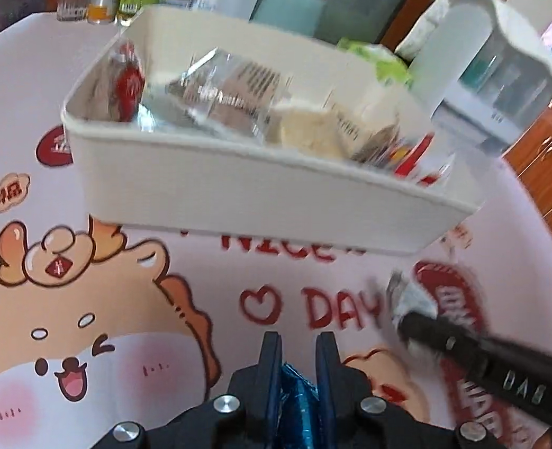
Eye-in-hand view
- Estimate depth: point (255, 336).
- Roughly 19.4 centimeters.
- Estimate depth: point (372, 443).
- Roughly 6.1 centimeters.
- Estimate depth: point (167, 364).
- Roughly 16.4 centimeters.
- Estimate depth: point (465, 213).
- Roughly 23.4 centimeters.
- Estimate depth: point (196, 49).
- Roughly 32.8 centimeters.
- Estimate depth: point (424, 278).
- Roughly 28.2 centimeters.
